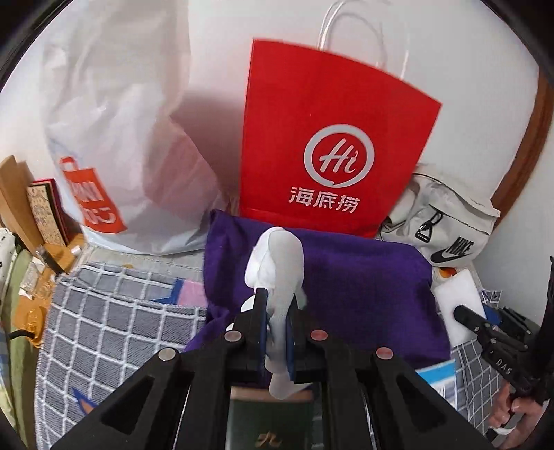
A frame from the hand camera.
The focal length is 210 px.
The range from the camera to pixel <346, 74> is 152 mm.
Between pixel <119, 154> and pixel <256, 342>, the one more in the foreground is pixel <256, 342>.
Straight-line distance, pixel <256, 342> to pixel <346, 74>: 229 mm.
